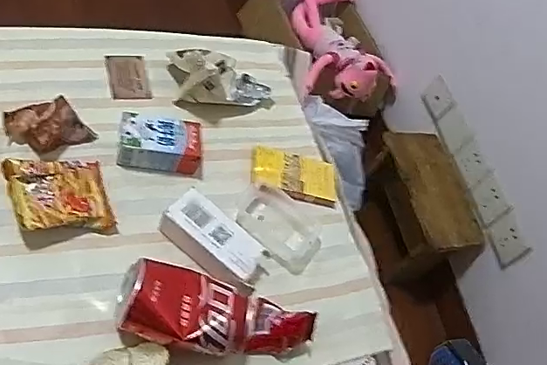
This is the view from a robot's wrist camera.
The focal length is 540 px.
Input: If the orange snack bag at column 57, row 194 were pushed to the left in the image, would it end up nearer the photo's centre?
Output: no
Input: Should a planner that only sees the right half of the picture be able to grasp the blue carton at column 159, row 142?
Output: no
Input: To shift a digital zoom from framing the yellow pack at column 292, row 174 to framing the brown wrapper at column 43, row 123, which horizontal direction must the view pan in the image, right or left?
Output: left
Input: Which way, rightward or leftward in the camera's view, must the brown wrapper at column 43, row 123 be slid to knock into the yellow pack at column 292, row 174?
Output: rightward
Input: Suppose the photo fades out column by column, beginning on the right. Is the orange snack bag at column 57, row 194 gone before the middle of the picture?
Output: no
